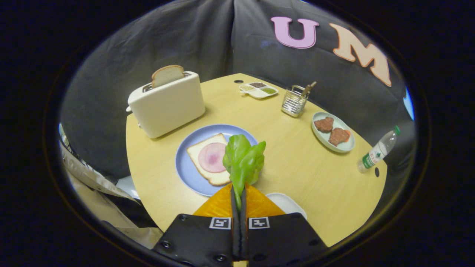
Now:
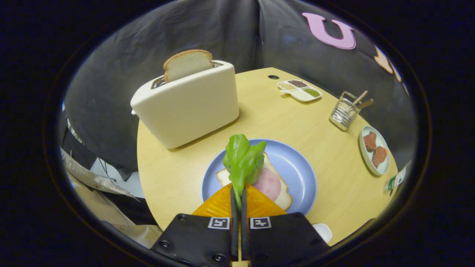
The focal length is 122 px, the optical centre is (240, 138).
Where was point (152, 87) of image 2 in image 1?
[142, 91]
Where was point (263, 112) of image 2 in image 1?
[224, 108]
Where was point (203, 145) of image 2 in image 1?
[178, 134]
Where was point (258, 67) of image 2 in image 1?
[227, 73]
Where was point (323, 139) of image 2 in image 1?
[275, 124]
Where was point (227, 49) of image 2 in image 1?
[201, 59]
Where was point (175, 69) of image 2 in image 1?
[159, 79]
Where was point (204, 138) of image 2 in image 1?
[179, 130]
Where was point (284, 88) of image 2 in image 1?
[244, 89]
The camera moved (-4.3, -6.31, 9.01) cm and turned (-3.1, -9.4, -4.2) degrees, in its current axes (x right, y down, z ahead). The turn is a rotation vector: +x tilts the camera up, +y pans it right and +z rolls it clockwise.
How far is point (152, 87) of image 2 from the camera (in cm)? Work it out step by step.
In image 1: (142, 91)
Lens distortion: too large to triangulate
Depth ≈ 17.7 cm
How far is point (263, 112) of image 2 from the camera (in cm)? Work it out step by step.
In image 1: (224, 108)
Lens distortion: too large to triangulate
Depth ≈ 34.9 cm
